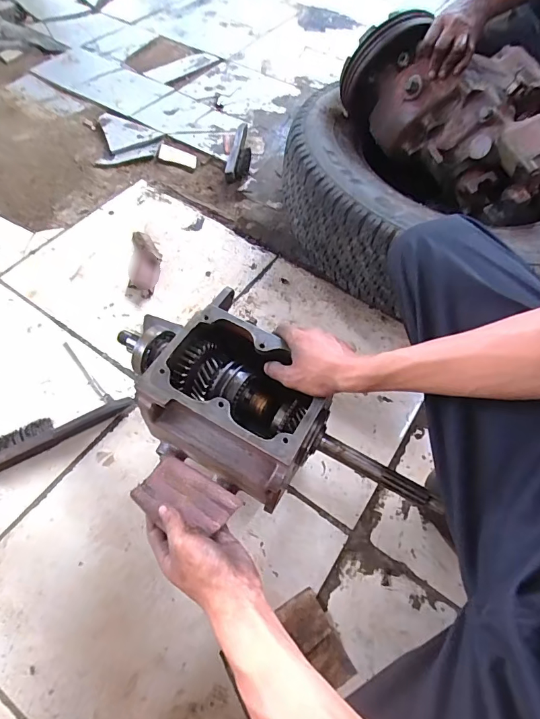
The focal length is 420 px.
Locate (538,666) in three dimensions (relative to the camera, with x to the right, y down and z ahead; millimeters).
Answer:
(181, 207, 289)

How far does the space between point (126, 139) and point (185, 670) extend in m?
1.091

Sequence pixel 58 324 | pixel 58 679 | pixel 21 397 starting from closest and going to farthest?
pixel 58 679 → pixel 21 397 → pixel 58 324

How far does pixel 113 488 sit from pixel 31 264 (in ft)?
1.635

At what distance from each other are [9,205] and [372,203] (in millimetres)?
787

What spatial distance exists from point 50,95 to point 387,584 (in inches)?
56.18

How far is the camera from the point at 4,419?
66.8cm

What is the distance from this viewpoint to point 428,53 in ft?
2.343

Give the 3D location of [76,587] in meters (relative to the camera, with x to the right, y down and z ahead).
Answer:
(-0.258, 0.304, 0.565)

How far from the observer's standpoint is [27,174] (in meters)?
0.966

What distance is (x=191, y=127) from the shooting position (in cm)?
110.0

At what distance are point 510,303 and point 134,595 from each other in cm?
58.0

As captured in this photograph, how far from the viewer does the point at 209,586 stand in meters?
0.365

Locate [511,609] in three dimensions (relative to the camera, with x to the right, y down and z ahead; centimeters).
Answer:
(17.7, 18.3, 31.3)

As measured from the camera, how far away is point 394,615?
0.581m

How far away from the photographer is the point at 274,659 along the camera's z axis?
12.75 inches

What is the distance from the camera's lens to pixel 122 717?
50.3cm

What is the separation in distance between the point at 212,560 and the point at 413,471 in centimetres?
41.9

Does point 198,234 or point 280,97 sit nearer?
point 198,234

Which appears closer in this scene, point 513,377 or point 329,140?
point 513,377

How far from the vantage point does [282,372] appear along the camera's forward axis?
1.622 feet

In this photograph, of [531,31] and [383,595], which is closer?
[383,595]

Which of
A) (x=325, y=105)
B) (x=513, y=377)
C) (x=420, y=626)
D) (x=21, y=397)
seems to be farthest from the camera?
(x=325, y=105)
